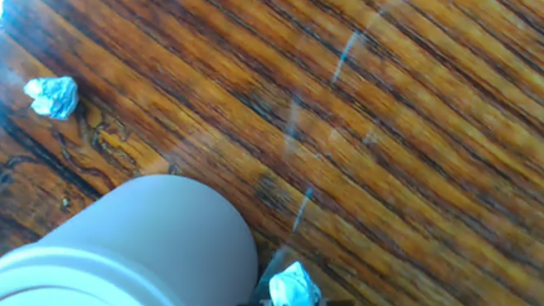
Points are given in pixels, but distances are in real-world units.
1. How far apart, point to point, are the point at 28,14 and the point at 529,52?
~0.323 metres
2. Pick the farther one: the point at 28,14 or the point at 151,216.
That would be the point at 28,14.
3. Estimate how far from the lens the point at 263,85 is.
The depth is 0.374 metres.
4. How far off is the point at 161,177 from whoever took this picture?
Roughly 0.395 metres.
